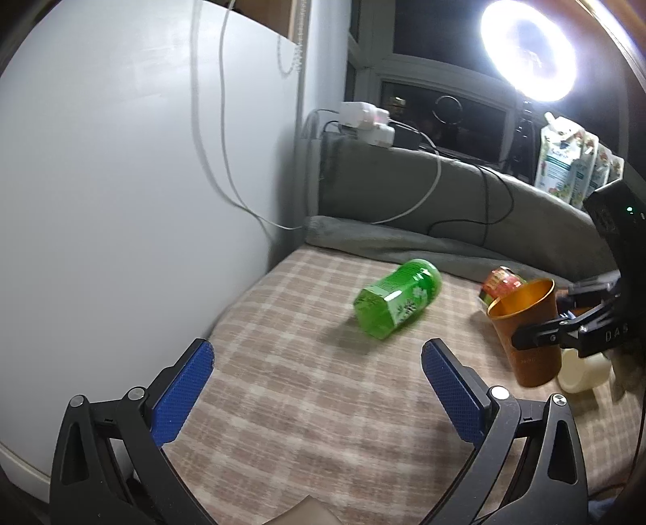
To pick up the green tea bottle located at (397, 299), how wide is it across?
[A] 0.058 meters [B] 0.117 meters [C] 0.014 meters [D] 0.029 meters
A
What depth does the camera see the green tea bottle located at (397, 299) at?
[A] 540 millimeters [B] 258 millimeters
B
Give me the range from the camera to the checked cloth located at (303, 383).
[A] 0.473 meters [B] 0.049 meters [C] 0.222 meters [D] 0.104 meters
C
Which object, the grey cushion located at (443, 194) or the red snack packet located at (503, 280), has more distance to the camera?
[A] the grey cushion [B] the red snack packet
A
